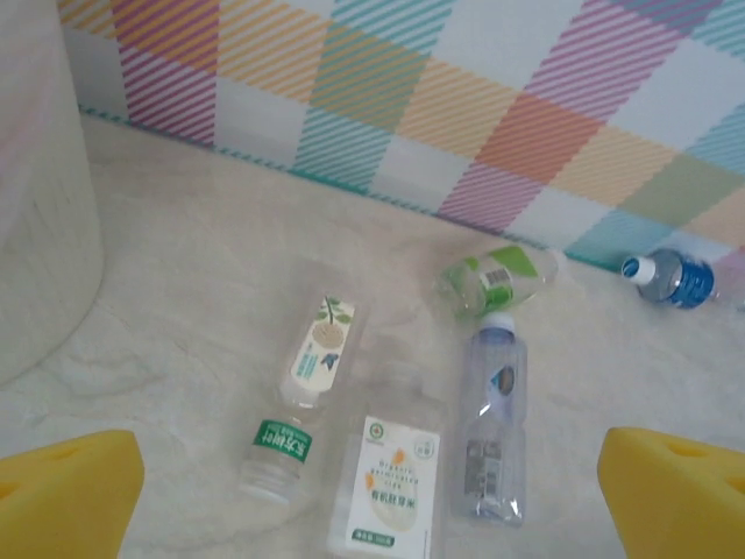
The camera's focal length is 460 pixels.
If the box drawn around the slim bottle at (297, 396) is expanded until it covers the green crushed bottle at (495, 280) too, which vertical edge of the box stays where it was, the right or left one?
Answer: left
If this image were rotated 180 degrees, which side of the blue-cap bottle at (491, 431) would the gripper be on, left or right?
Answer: right
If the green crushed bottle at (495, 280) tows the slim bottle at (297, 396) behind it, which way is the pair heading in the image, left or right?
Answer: right
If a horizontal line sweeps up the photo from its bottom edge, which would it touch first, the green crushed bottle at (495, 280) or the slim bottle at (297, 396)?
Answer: the slim bottle
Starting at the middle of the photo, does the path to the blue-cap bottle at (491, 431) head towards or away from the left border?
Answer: away from
